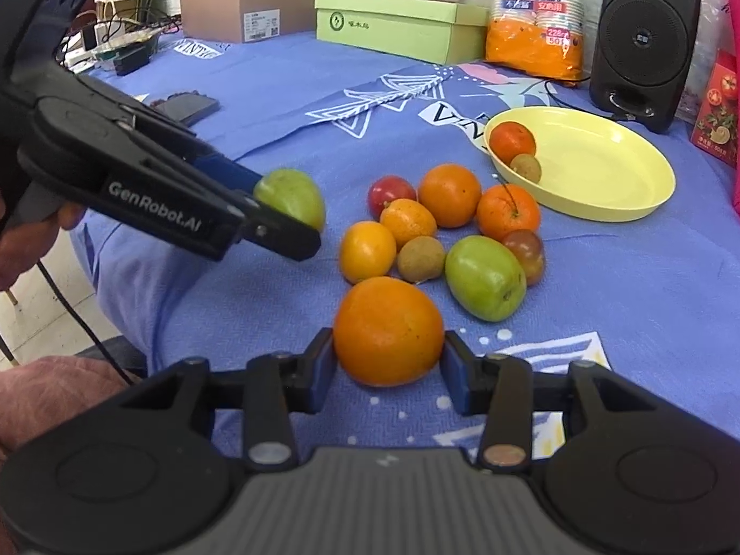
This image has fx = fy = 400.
Query: What would you say the width of the brown kiwi is in centimeters?
Result: 2.7
Query: Distance of the green fruit at pixel (x=484, y=276) relative to the brown kiwi at pixel (x=421, y=259) in centimeters?
Result: 4.0
